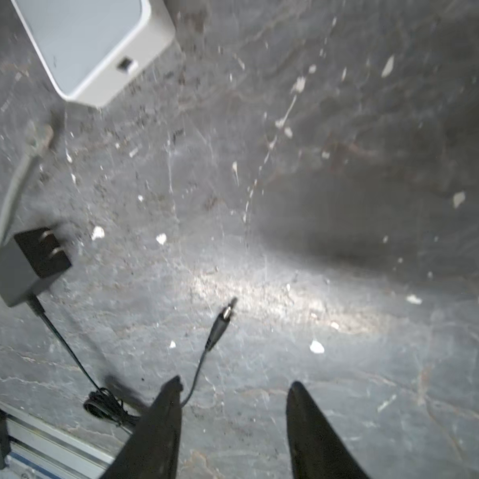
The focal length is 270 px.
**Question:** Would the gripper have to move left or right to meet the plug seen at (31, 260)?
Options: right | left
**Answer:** left

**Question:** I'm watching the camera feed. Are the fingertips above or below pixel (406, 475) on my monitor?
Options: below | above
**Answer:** above

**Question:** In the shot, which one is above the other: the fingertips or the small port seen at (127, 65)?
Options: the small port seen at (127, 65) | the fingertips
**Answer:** the small port seen at (127, 65)

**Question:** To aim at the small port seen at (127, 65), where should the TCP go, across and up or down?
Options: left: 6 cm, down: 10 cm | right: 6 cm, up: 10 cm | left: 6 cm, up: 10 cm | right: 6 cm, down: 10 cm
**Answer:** left: 6 cm, up: 10 cm

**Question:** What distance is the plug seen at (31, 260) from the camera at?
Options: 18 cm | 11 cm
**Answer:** 18 cm

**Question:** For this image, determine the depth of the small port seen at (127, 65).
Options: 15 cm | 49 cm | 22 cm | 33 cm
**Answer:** 15 cm

